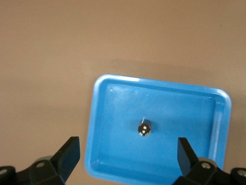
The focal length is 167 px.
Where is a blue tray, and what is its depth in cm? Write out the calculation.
Position in the image: (111, 107)
Edge pixels: (89, 125), (225, 143)
Size in pixels = √((225 - 89)² + (143 - 125)²) = 137 px
Physical size ≈ 33.6 cm
Depth = focal length · physical size / size in pixels = 167 · 33.6 / 137 = 41.0 cm
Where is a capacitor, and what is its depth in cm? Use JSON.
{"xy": [144, 129], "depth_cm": 39.0}
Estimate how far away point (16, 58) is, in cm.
47.1
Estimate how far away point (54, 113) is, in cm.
46.2
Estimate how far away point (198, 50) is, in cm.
42.3
